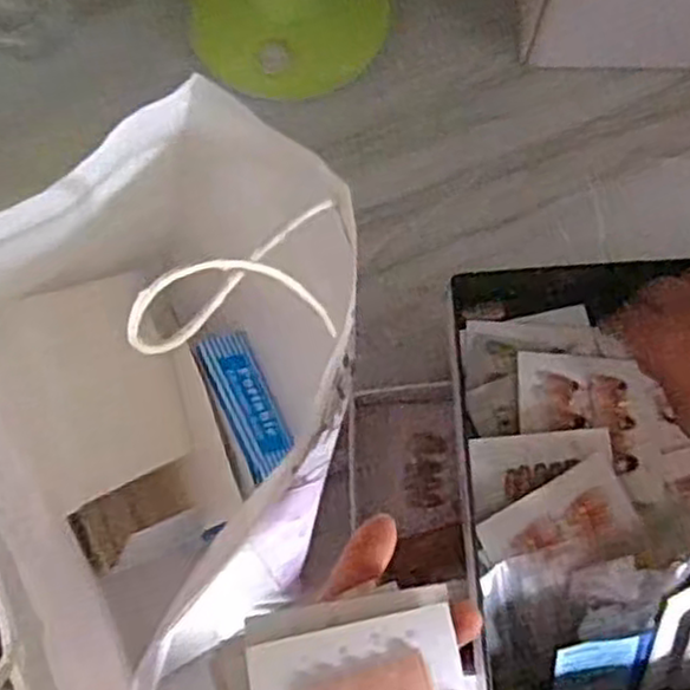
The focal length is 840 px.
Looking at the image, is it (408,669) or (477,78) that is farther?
(477,78)

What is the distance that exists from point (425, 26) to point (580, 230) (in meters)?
0.183

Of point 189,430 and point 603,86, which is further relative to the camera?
point 603,86

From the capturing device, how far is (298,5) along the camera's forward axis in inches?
22.45

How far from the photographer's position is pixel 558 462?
1.501 feet

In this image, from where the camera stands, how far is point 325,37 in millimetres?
576

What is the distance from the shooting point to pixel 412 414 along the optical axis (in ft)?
1.775

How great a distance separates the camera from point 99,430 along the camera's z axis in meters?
0.427

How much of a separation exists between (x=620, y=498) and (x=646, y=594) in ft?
0.201

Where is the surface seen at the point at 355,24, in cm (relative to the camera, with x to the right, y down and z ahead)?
(0.8, -22.9, 57.7)

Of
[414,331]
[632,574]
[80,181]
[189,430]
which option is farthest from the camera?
[414,331]

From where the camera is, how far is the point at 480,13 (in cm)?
58.5

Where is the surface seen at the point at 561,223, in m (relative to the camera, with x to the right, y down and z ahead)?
(0.152, -0.086, 0.574)

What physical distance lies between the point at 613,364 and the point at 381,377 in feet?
0.472

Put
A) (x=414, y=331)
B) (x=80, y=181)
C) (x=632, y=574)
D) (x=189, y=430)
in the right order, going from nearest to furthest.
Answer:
(x=80, y=181)
(x=632, y=574)
(x=189, y=430)
(x=414, y=331)

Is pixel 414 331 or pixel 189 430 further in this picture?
pixel 414 331

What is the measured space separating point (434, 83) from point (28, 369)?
344 mm

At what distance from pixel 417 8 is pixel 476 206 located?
0.149m

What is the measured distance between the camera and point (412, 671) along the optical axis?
31.5 cm

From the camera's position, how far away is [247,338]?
1.444ft

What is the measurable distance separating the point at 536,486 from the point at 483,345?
87 mm

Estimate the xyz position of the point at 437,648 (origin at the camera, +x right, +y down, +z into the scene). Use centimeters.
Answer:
(3.5, 11.0, 32.3)

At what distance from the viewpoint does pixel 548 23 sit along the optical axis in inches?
23.02
